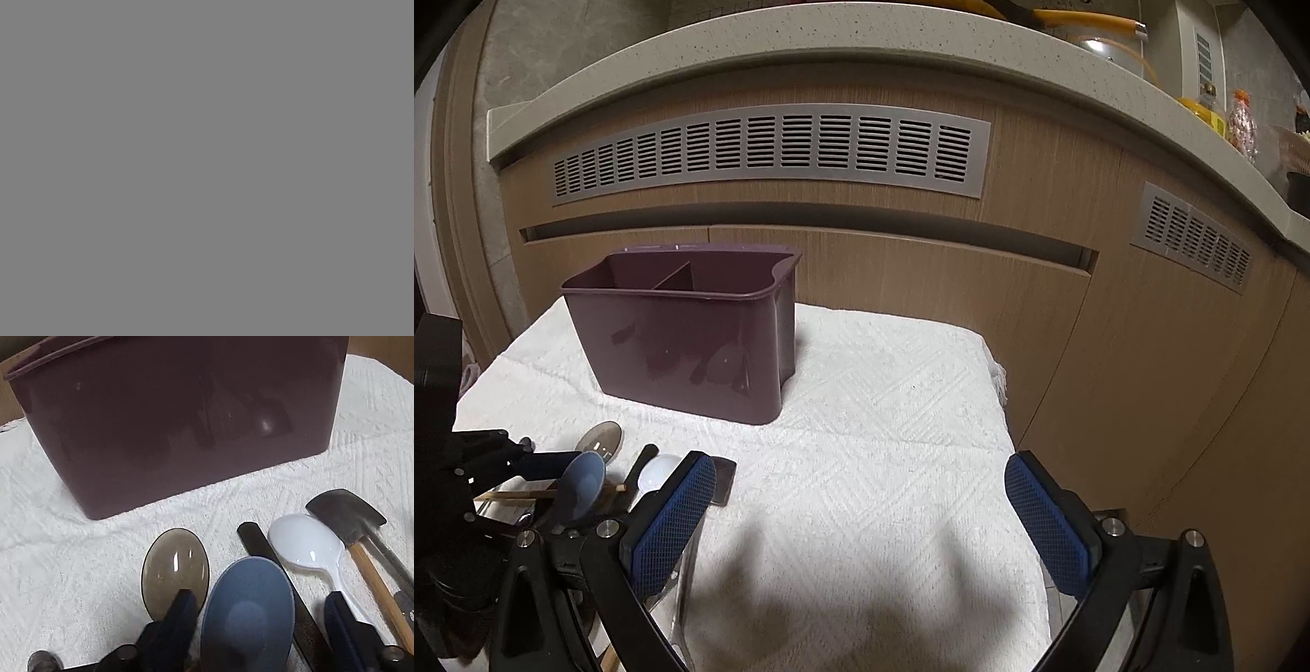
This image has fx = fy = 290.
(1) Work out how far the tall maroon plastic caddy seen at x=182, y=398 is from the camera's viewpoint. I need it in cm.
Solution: ~13.6 centimetres
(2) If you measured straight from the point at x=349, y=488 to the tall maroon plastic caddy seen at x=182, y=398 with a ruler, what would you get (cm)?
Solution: ~11.4 centimetres
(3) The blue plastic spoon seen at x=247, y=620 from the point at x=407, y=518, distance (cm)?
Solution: ~11.8 centimetres
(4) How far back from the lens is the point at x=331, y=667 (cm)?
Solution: ~10.0 centimetres
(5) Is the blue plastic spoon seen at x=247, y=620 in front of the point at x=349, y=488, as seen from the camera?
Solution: yes
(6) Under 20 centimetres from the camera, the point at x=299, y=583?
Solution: yes
